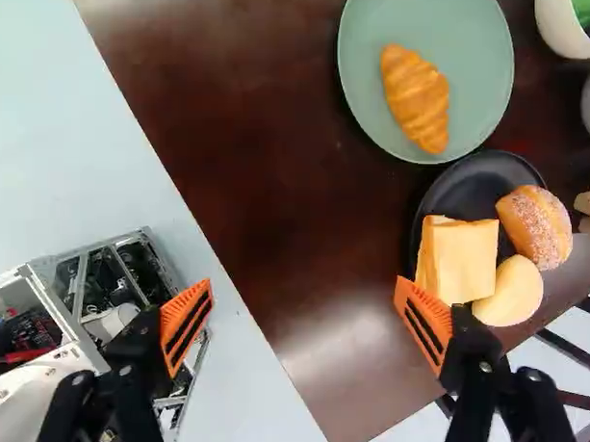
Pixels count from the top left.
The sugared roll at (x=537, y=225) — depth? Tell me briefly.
About 29.6 cm.
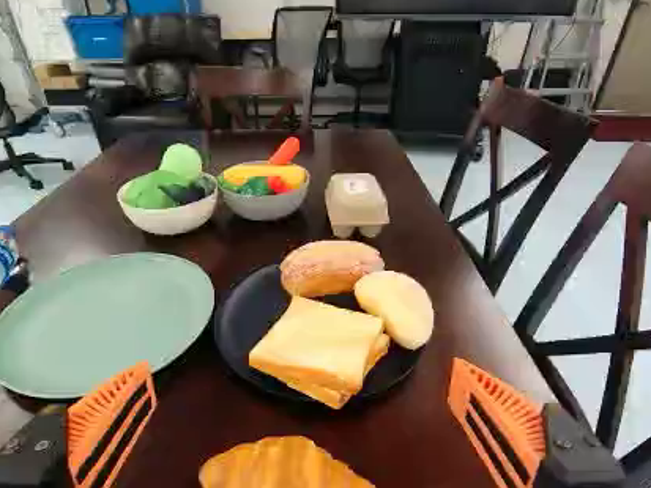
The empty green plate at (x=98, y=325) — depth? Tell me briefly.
About 42.6 cm.
